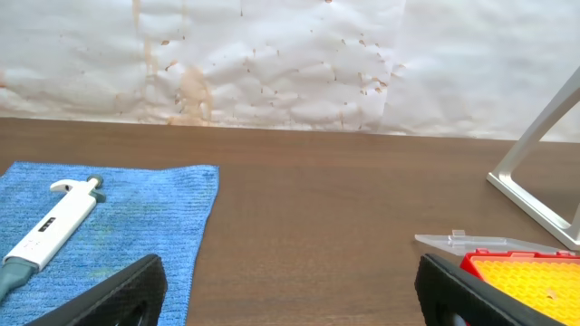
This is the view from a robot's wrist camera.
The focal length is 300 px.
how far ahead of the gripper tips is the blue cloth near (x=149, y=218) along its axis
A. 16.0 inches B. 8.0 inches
B
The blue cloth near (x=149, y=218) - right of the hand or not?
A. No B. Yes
A
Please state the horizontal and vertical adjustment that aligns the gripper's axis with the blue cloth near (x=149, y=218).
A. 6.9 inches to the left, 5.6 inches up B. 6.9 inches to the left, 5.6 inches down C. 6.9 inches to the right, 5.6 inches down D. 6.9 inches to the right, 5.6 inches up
B
